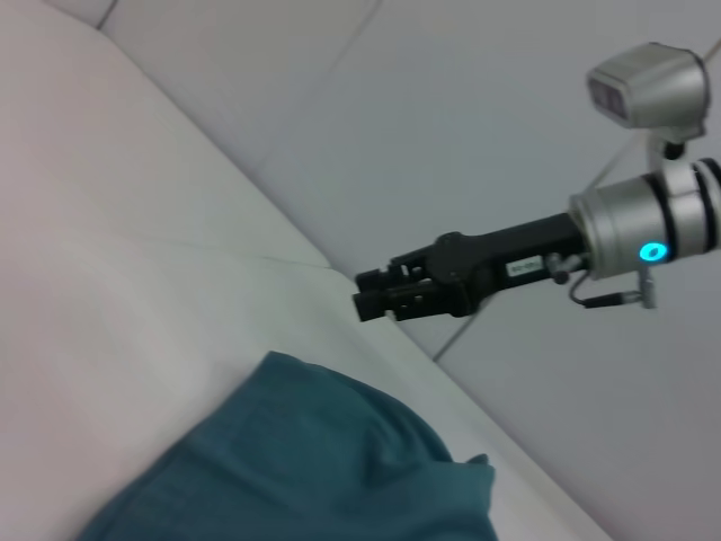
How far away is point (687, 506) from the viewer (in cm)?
73.5

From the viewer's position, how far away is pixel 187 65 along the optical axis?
106.8cm

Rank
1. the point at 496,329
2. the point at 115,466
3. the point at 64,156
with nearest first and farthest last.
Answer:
the point at 115,466, the point at 64,156, the point at 496,329

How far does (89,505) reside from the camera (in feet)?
0.99

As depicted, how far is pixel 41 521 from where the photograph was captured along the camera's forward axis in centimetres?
27.8

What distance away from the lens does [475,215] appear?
2.785 ft

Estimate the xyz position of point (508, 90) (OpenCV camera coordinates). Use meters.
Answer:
(0.189, -0.223, 0.837)

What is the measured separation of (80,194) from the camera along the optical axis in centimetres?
56.4

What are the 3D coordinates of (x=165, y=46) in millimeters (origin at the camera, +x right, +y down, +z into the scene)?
(-294, -358, 1087)

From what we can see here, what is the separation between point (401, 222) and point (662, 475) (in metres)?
0.42

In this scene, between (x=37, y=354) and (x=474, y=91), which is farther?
(x=474, y=91)

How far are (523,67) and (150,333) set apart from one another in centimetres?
58.2

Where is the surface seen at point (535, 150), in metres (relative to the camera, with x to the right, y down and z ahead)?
(0.218, -0.147, 0.819)

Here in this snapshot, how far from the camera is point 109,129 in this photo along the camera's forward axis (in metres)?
0.76

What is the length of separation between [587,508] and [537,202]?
35.3cm

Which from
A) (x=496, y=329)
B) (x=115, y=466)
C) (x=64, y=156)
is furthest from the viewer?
(x=496, y=329)

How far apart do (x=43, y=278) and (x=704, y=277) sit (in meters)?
0.64

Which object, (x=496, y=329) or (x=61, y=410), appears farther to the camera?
(x=496, y=329)

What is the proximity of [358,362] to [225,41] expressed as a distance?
0.60 meters

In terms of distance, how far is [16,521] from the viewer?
270mm

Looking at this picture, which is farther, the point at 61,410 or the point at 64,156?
the point at 64,156

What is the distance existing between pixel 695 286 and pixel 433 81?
397mm

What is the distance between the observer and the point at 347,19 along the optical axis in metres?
0.95
